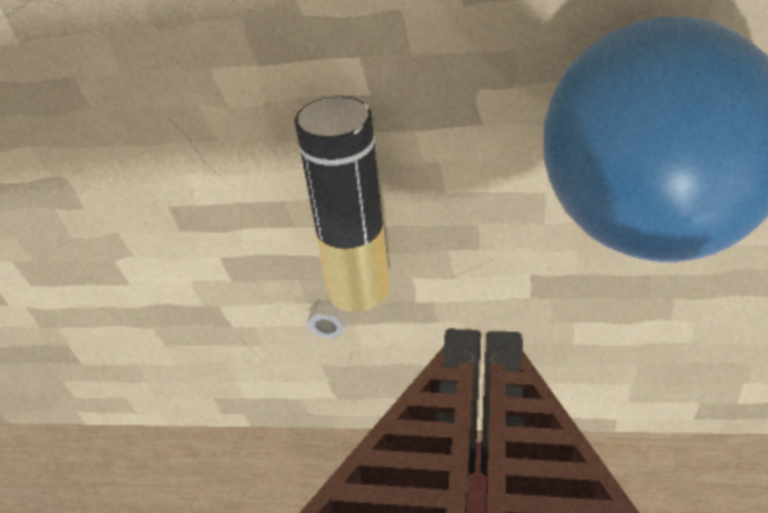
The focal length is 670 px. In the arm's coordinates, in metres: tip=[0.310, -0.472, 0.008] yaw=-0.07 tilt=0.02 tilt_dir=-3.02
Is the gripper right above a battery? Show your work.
Battery: at (344, 200)
Spot straight below the gripper: (497, 115)
Gap right in the image ~ -0.042 m
Gap up in the image ~ -0.017 m
Image right, in the arm's axes = (cos(yaw), sin(yaw)) = (cos(-0.07), sin(-0.07)) = (0.998, -0.070)
Image up, in the arm's axes = (-sin(yaw), cos(yaw)) = (0.070, 0.998)
Move = gap right * image right + gap up * image up = -0.042 * (0.998, -0.070) + (-0.017) * (0.070, 0.998) = (-0.043, -0.014) m
Target = tip + move = (0.310, -0.472) + (-0.043, -0.014) = (0.267, -0.486) m
Length of the move = sqrt((-0.043)**2 + (-0.014)**2) = 0.045 m
Lined up (within 0.02 m)? 0.045 >= 0.02, so no
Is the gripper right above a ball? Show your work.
Ball: at (672, 140)
Spot straight below the gripper: (497, 115)
Gap right in the image ~ 0.035 m
Gap up in the image ~ 0.031 m, after correcting for the viewing angle (in raw pixels, the point is below the landing spot)
Image right, in the arm's axes = (cos(yaw), sin(yaw)) = (cos(-0.07), sin(-0.07)) = (0.998, -0.070)
Image up, in the arm's axes = (-sin(yaw), cos(yaw)) = (0.070, 0.998)
Move = gap right * image right + gap up * image up = 0.035 * (0.998, -0.070) + 0.031 * (0.070, 0.998) = (0.037, 0.028) m
Target = tip + move = (0.310, -0.472) + (0.037, 0.028) = (0.347, -0.444) m
Length of the move = sqrt(0.037**2 + 0.028**2) = 0.046 m
Lined up (within 0.02 m)? 0.046 >= 0.02, so no
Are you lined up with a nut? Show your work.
Nut: at (326, 319)
Spot straight below the gripper: (497, 115)
Gap right in the image ~ -0.061 m
Gap up in the image ~ -0.096 m
Image right, in the arm's axes = (cos(yaw), sin(yaw)) = (cos(-0.07), sin(-0.07)) = (0.998, -0.070)
Image up, in the arm's axes = (-sin(yaw), cos(yaw)) = (0.070, 0.998)
Move = gap right * image right + gap up * image up = -0.061 * (0.998, -0.070) + (-0.096) * (0.070, 0.998) = (-0.068, -0.092) m
Target = tip + move = (0.310, -0.472) + (-0.068, -0.092) = (0.242, -0.564) m
Length of the move = sqrt((-0.068)**2 + (-0.092)**2) = 0.114 m
Lined up (within 0.02 m)? 0.114 >= 0.02, so no
